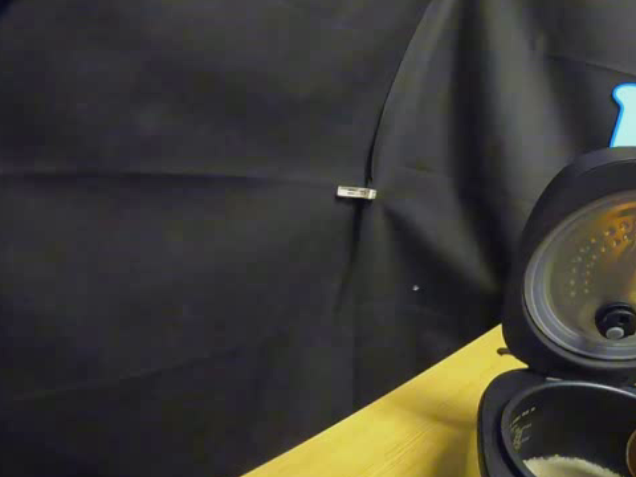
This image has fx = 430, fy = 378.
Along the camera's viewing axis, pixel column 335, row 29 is 0.803 m out.
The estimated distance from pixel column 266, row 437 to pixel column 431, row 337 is 0.501 m.
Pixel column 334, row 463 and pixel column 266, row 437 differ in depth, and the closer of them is pixel column 334, row 463.
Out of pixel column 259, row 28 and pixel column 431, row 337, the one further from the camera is pixel column 431, row 337.
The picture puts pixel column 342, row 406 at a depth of 1.042 m.
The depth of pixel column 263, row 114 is 0.772 m.
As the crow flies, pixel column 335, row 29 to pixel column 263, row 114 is 0.256 m.
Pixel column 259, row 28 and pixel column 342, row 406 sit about 0.996 m from each other.
